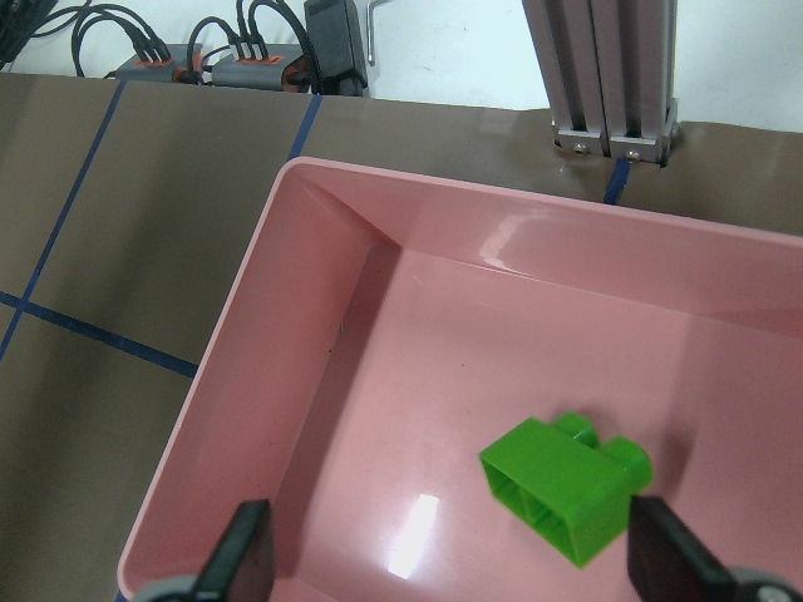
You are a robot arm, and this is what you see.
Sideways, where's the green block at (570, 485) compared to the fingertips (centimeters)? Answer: right 6.4
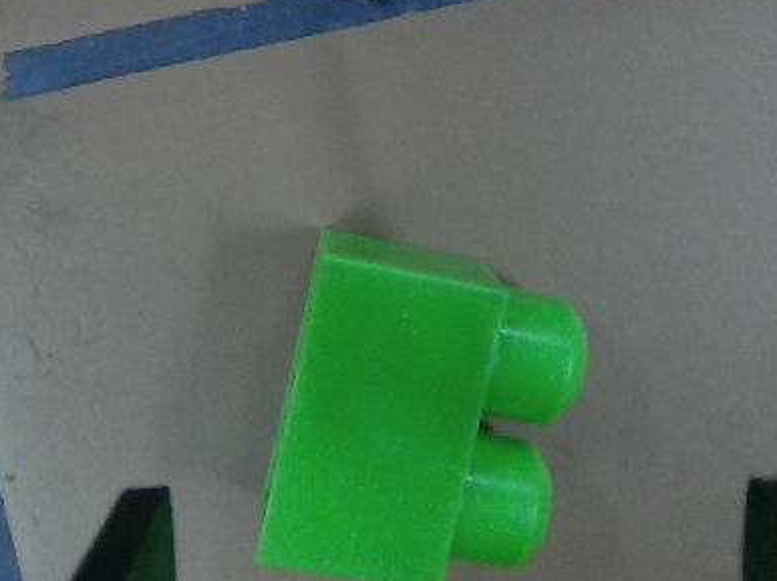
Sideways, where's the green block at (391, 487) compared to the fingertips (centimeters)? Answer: left 1.1
